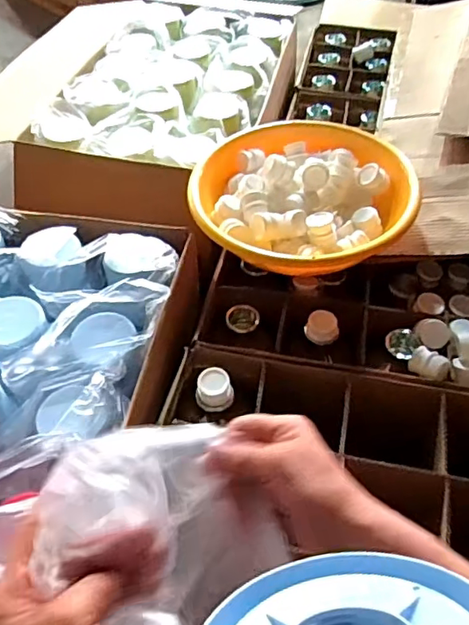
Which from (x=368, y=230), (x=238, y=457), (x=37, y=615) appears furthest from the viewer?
(x=368, y=230)

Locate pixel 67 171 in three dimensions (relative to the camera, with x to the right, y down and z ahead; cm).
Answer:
(-31.6, -26.7, 103.9)

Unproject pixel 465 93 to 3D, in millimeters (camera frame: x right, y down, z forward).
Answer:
(433, -410, 1029)

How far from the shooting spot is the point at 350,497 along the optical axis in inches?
13.90

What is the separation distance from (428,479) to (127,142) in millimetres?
779

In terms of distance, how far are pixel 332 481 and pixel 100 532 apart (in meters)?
0.15

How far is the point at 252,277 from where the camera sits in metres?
0.91

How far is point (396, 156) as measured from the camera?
91.1 centimetres

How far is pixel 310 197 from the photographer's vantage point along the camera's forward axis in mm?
899

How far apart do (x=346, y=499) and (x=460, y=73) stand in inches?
39.55

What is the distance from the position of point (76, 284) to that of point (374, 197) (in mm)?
504

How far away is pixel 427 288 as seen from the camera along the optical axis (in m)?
0.89

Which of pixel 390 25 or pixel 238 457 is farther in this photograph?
pixel 390 25

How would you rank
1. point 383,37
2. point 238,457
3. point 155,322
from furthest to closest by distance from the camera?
point 383,37
point 155,322
point 238,457

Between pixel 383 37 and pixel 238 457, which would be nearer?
pixel 238 457

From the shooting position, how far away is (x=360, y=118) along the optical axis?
3.995 ft

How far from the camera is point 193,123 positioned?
3.729 feet

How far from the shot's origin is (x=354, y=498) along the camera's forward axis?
0.35m

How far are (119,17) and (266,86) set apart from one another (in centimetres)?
47.2

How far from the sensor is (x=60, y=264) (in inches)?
33.24

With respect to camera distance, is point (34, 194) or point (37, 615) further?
point (34, 194)

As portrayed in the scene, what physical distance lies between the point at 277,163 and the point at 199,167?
133 millimetres

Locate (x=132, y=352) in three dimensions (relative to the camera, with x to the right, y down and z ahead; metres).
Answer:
(-0.135, 0.053, 0.739)
